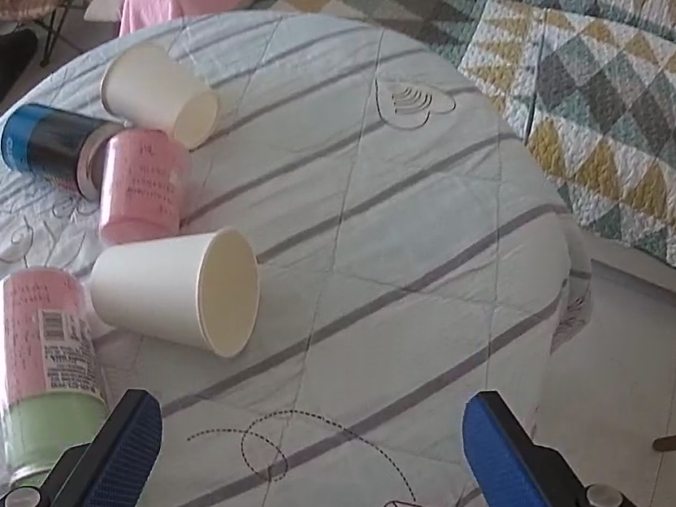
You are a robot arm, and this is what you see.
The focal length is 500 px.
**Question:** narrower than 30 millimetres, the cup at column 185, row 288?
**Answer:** no

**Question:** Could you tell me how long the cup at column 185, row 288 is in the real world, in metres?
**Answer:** 0.100 metres

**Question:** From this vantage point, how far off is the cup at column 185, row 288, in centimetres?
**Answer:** 24.8 centimetres

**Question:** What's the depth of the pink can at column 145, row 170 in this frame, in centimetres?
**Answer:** 31.0 centimetres

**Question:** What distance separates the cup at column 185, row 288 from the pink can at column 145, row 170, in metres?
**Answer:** 0.107 metres

